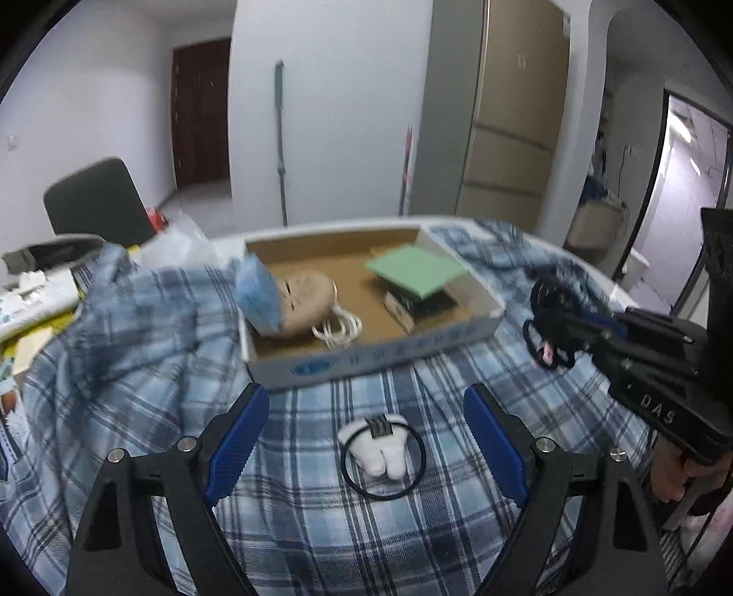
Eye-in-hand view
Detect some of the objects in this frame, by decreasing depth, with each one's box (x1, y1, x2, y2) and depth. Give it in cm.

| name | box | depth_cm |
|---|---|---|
| cardboard box | [240, 222, 504, 390] | 36.2 |
| clear plastic bag | [133, 212, 225, 269] | 29.5 |
| green sticky note pad | [365, 245, 466, 299] | 27.7 |
| beige round object | [277, 271, 335, 338] | 24.3 |
| white cable | [312, 283, 363, 351] | 23.7 |
| white tooth-shaped toy | [337, 414, 408, 480] | 15.5 |

